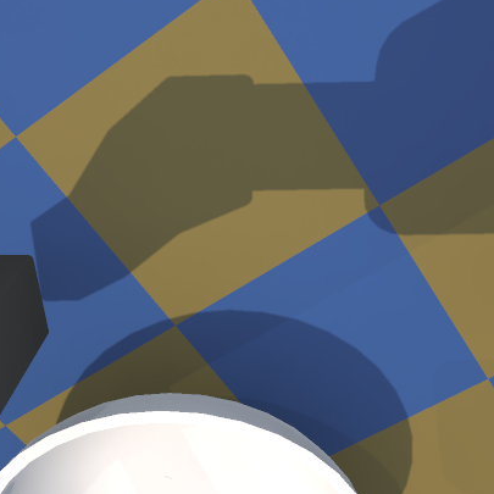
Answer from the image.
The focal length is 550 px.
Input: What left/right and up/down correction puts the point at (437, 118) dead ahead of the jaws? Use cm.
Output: 3.4 cm to the right; 3.5 cm up
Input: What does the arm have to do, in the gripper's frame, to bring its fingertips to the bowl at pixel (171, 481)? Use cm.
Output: 2.5 cm to the left; 6.1 cm down; 0.3 cm forward
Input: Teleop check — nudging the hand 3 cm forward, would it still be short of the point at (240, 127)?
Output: Nope
